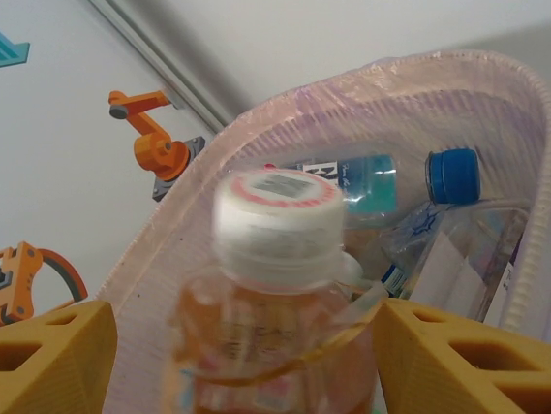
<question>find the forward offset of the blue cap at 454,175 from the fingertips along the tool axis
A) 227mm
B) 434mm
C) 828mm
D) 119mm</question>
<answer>D)</answer>
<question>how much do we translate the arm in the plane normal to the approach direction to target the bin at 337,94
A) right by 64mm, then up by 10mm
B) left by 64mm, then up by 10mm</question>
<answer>A)</answer>
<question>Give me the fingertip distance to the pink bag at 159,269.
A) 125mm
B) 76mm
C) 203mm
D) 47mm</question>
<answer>C)</answer>
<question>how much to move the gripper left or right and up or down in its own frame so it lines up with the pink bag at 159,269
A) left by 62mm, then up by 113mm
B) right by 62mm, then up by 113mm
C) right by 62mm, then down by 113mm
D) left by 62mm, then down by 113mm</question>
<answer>D)</answer>
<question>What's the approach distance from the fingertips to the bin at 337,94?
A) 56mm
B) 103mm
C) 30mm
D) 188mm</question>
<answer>D)</answer>
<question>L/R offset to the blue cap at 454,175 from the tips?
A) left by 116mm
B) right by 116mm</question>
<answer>B)</answer>
